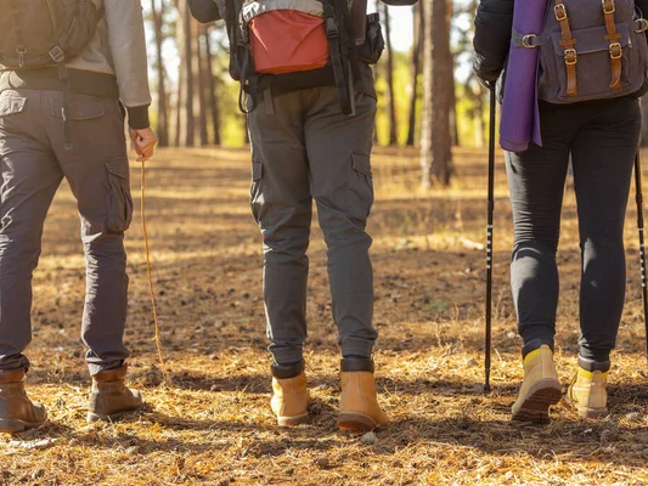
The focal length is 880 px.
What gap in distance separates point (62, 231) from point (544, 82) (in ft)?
37.6

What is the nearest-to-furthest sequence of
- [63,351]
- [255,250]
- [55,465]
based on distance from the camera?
1. [55,465]
2. [63,351]
3. [255,250]

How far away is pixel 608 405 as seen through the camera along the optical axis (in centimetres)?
413

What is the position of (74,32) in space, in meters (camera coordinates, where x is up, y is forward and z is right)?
(0.94, 3.91, -1.11)

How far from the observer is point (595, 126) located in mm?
3883

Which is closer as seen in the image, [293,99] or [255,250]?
[293,99]

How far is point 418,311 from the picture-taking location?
6.77m

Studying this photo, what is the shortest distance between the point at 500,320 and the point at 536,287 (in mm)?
2309

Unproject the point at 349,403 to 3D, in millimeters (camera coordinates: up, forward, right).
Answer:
(-693, 3772, 110)

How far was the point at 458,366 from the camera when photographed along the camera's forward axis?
5.06m

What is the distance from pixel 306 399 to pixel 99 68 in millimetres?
1809

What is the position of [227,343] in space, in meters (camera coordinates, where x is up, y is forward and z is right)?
(-0.68, 5.96, -0.65)

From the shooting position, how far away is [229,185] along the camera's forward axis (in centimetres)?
1981

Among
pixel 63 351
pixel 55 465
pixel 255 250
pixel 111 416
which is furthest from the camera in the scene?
pixel 255 250

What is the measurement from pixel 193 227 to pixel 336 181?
10.2m

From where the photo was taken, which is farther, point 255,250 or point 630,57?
point 255,250

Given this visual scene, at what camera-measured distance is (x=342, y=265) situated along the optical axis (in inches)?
153

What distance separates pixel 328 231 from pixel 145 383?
5.36 ft

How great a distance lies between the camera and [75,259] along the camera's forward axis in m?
11.1

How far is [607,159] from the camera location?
12.7ft

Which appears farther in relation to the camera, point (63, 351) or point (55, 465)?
point (63, 351)

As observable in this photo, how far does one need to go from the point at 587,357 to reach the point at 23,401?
2.59m

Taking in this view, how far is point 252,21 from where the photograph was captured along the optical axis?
12.6 ft
